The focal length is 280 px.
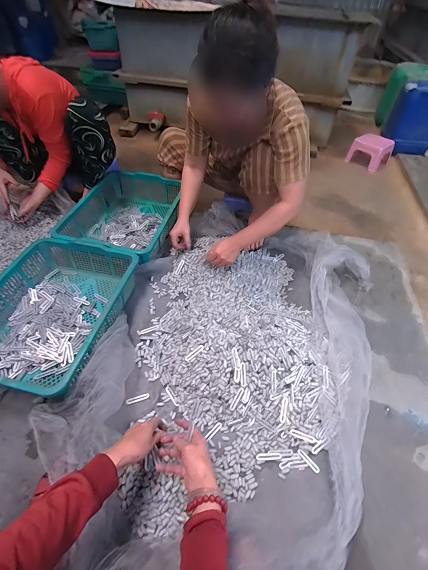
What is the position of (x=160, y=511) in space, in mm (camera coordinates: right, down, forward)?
(-110, 464, 573)

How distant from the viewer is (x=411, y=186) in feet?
6.257

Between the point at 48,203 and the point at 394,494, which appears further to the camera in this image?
the point at 48,203

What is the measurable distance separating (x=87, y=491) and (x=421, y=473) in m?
0.719

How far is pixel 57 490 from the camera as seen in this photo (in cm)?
40.4

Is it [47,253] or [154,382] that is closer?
[154,382]

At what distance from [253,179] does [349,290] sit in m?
0.514

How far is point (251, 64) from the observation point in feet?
2.199

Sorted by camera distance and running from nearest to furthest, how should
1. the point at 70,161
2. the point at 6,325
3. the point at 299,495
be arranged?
the point at 299,495 → the point at 6,325 → the point at 70,161

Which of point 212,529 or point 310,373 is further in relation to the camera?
point 310,373

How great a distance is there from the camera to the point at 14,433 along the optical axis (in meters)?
0.680

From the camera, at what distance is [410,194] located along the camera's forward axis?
1840 millimetres

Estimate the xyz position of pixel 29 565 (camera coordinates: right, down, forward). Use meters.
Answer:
(-0.221, 0.337, 0.336)

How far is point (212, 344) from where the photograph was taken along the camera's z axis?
756 mm

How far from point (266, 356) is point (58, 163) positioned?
120.6 cm

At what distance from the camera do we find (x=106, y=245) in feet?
3.206

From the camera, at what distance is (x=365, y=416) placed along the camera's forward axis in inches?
27.34

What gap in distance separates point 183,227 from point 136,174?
1.653ft

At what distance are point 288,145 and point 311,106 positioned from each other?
180.3cm

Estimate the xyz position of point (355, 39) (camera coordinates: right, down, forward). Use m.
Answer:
(0.955, -1.659, 1.892)

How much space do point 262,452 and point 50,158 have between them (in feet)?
4.467

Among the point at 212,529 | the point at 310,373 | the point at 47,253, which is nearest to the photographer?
the point at 212,529

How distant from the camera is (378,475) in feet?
2.158
